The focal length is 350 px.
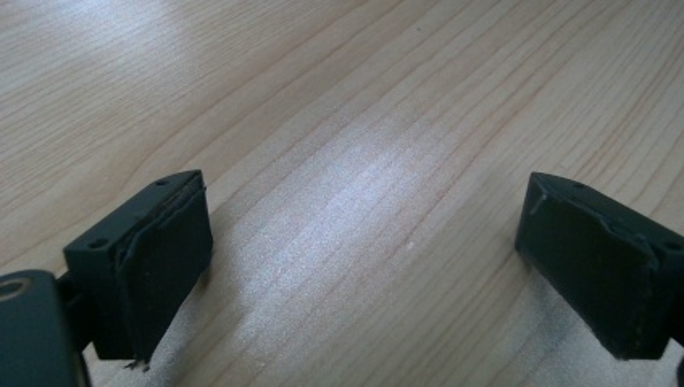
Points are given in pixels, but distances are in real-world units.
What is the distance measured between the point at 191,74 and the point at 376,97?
0.220ft

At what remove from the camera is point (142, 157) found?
11.2 cm

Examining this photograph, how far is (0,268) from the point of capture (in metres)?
0.098

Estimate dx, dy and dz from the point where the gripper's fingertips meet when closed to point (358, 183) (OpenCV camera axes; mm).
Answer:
(-5, -5, -1)

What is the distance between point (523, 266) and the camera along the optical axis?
101 mm

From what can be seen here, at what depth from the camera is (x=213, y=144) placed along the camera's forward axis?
0.115 metres

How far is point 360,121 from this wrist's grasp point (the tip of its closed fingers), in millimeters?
28

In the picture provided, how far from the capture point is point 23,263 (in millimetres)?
98

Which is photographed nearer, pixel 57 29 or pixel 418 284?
pixel 418 284

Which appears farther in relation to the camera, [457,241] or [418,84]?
[418,84]

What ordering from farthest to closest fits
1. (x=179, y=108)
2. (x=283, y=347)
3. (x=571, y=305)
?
1. (x=179, y=108)
2. (x=283, y=347)
3. (x=571, y=305)

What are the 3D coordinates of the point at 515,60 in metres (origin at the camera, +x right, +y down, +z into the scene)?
(0.066, -0.051, 0.132)

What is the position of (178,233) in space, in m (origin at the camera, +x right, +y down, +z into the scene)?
(-0.035, 0.008, 0.075)

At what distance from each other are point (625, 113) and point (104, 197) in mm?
177

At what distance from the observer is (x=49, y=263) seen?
3.87 inches

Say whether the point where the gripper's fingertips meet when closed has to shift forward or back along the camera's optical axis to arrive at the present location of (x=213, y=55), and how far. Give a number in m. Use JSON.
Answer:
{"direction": "forward", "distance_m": 0.018}

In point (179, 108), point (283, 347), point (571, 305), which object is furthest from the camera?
point (179, 108)

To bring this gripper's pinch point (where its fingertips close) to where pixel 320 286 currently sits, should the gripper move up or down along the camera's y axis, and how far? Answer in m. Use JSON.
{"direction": "down", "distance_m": 0.024}

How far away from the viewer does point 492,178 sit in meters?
0.112

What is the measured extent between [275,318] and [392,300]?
0.106ft

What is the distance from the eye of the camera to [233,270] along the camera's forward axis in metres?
0.099

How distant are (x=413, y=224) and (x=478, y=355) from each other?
0.127 ft

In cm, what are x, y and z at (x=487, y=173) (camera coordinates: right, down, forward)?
(4.7, -0.7, 11.3)

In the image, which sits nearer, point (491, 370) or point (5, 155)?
point (491, 370)

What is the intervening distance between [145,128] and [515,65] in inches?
5.29

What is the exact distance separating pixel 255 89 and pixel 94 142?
0.181 ft

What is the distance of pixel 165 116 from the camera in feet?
0.388
